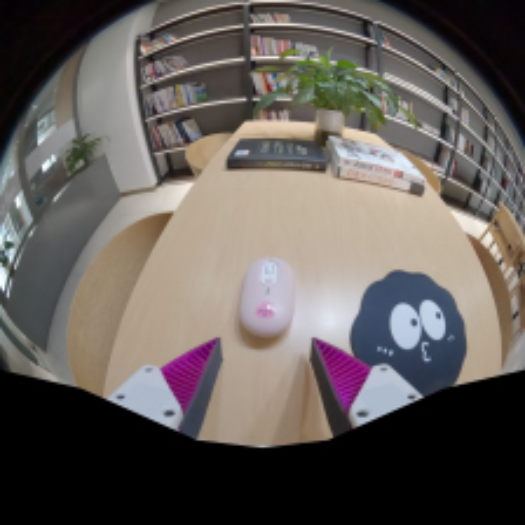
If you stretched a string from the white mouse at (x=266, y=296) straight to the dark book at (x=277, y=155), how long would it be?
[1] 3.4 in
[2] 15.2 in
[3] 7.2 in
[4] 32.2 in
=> 2
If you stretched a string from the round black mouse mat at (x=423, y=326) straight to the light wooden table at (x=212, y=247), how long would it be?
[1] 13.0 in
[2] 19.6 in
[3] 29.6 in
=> 1
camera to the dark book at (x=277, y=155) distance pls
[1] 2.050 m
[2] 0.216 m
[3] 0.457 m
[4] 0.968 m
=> 3
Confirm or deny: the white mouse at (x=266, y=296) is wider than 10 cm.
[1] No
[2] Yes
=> 1
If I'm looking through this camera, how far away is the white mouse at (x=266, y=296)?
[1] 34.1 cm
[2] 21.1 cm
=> 2
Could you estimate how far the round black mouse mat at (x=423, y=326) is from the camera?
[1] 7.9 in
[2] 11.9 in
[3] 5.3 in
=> 1
